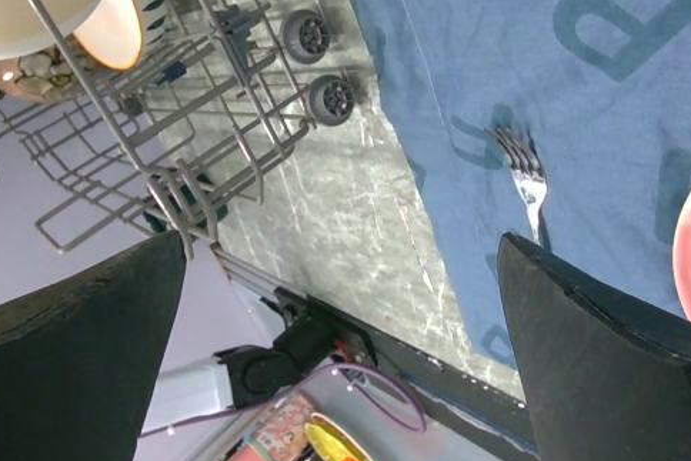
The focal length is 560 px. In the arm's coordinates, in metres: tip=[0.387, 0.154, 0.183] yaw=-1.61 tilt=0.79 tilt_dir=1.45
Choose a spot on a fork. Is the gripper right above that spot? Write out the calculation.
Fork: at (526, 167)
Going straight down, the gripper lands at: (629, 21)
Error right in the image ≈ -0.025 m
Error up in the image ≈ -0.104 m
Image right, in the arm's axes = (cos(yaw), sin(yaw)) = (cos(-1.61), sin(-1.61)) = (-0.039, -0.999)
Image up, in the arm's axes = (-sin(yaw), cos(yaw)) = (0.999, -0.039)
Move = error right * image right + error up * image up = -0.025 * (-0.039, -0.999) + (-0.104) * (0.999, -0.039) = (-0.103, 0.029) m
Goal = tip + move = (0.387, 0.154) + (-0.103, 0.029) = (0.284, 0.183) m
Distance to move = sqrt((-0.103)^2 + 0.029^2) = 0.107 m
Lined up (within 0.02 m)? 0.107 >= 0.02, so no
